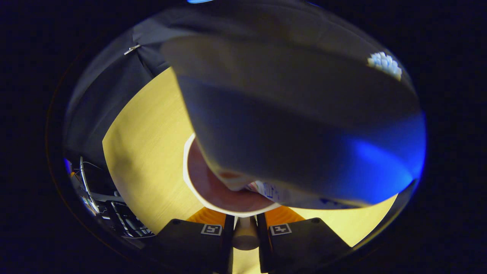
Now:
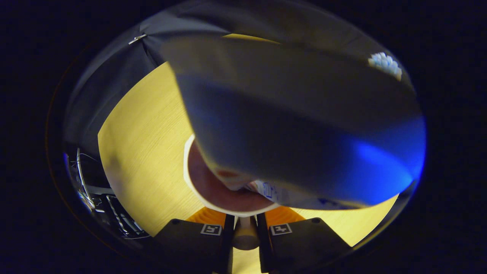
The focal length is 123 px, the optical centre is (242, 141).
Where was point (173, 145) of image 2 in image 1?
[171, 146]
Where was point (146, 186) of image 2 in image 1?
[148, 184]
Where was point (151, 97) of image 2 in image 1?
[151, 105]
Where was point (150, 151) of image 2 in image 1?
[152, 153]
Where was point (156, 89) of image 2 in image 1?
[155, 98]
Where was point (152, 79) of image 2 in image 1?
[151, 89]
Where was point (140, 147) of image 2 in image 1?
[142, 149]
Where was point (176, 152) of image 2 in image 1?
[174, 151]
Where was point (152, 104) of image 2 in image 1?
[152, 111]
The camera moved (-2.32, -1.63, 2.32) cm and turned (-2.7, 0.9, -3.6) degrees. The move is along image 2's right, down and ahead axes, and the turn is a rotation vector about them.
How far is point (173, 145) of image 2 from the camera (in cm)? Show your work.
Same point in image 1: (171, 146)
Lens distortion: too large to triangulate
Depth by eye ≈ 19.4 cm
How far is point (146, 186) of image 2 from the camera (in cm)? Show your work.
Same point in image 1: (148, 184)
Lens distortion: too large to triangulate
Depth by eye ≈ 17.1 cm
